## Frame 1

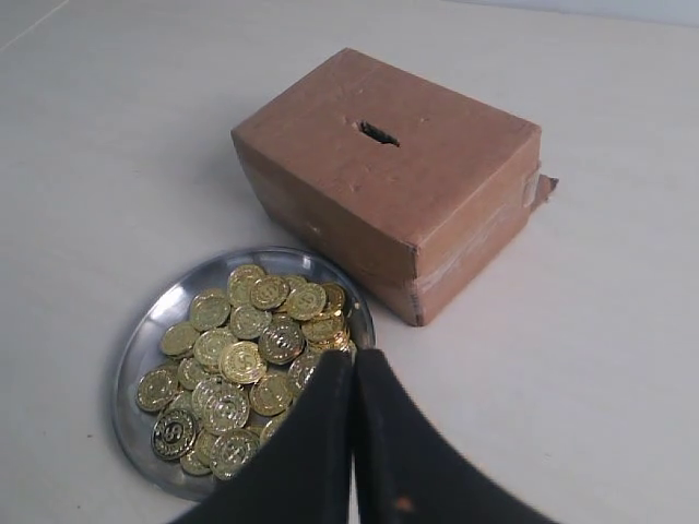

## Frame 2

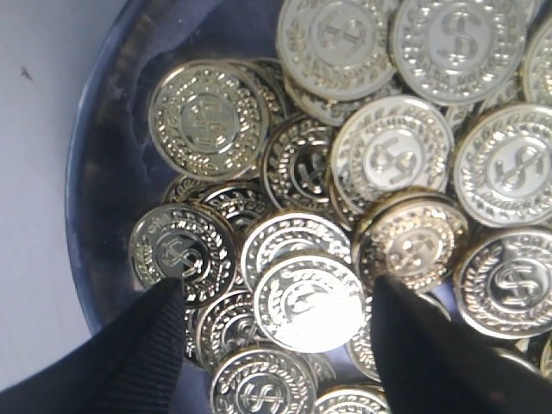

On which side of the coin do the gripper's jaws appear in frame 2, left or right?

left

